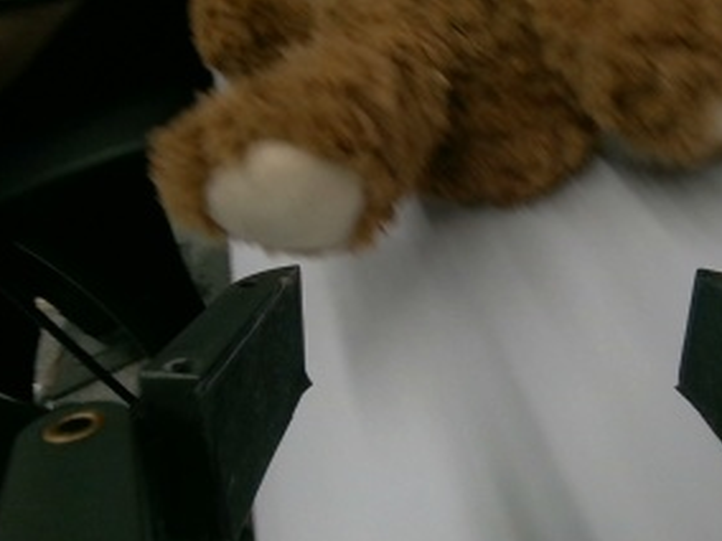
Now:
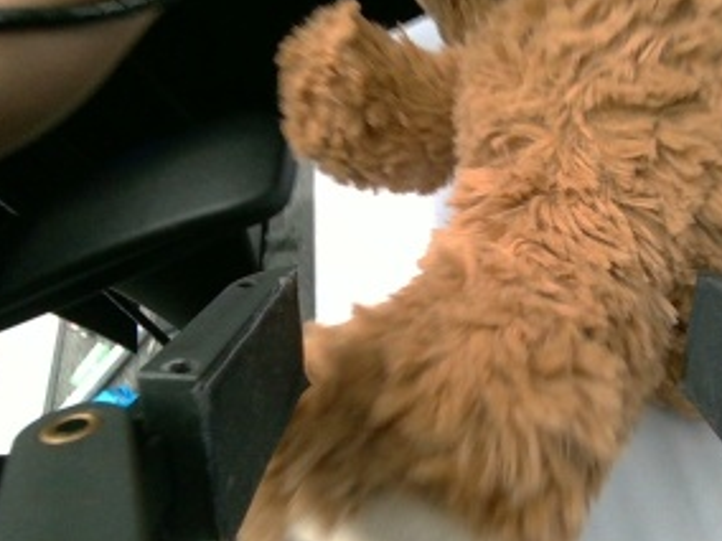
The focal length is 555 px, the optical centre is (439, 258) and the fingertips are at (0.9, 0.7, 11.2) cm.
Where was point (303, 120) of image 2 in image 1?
[208, 30]
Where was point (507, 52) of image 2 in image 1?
out of view
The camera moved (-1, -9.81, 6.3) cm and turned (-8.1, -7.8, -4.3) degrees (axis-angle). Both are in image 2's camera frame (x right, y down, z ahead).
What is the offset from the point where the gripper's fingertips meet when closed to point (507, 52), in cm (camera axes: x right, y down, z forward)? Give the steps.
Match in image 1: out of view, so can't triangulate
Depth ≈ 15.0 cm
Right of the camera = (x - centre x) × depth / focal length = (507 - 439) × 15.0 / 555 = 1.8 cm
Down from the camera = (y - centre y) × depth / focal length = (52 - 258) × 15.0 / 555 = -5.6 cm
Offset = (right, down, depth) - fingertips = (1.8, -5.6, 15.0) - (0.9, 0.7, 11.2) = (0.9, -6.3, 3.8) cm
Between the fingers? no
